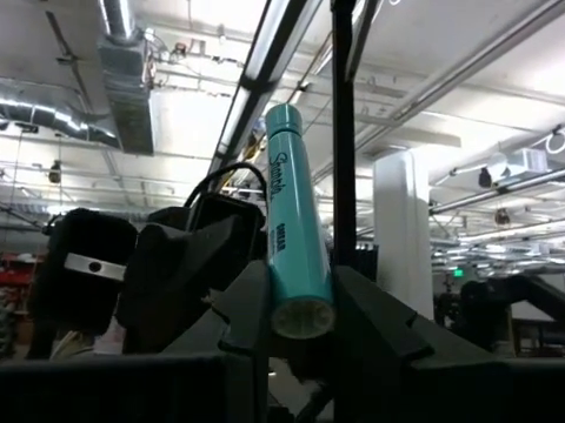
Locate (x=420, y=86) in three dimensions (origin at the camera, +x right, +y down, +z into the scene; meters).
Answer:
(1.105, -1.003, 3.083)

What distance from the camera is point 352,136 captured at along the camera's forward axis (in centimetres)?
76.6

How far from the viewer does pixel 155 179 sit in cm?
490.6

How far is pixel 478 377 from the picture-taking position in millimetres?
46

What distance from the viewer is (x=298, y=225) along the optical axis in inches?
4.49

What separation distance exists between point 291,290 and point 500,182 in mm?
5300

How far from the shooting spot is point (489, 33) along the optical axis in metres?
2.680

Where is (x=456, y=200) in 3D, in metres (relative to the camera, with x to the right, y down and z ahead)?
(2.329, -0.149, 5.177)

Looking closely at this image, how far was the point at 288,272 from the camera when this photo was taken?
0.327ft

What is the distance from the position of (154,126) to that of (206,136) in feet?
1.710

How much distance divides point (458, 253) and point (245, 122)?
407.0cm

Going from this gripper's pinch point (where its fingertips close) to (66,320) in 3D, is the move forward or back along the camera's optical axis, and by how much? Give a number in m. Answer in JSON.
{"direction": "forward", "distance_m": 0.076}

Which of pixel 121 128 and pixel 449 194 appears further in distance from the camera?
pixel 449 194

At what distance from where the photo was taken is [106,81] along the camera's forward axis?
2.773 m

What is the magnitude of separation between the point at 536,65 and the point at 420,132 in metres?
1.135

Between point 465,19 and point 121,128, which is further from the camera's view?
point 121,128

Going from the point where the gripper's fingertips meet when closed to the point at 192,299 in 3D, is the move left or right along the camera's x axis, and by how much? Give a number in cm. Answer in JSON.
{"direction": "left", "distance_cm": 4.6}

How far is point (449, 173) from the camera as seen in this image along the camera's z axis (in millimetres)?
4857

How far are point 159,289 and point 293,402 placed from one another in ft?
3.136

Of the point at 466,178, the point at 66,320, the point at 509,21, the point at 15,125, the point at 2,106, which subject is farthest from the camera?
the point at 466,178

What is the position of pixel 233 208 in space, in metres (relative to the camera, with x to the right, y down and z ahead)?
(-0.034, -0.002, 0.261)

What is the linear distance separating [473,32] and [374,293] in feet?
10.575

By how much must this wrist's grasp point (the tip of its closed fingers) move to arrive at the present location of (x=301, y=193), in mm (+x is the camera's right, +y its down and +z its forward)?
(-1, -26, 17)

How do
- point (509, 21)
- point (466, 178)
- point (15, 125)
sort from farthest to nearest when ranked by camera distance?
point (466, 178) > point (15, 125) > point (509, 21)

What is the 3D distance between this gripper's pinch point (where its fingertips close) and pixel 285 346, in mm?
95

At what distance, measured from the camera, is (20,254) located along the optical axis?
4.799 metres

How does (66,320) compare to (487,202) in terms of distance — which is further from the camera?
(487,202)
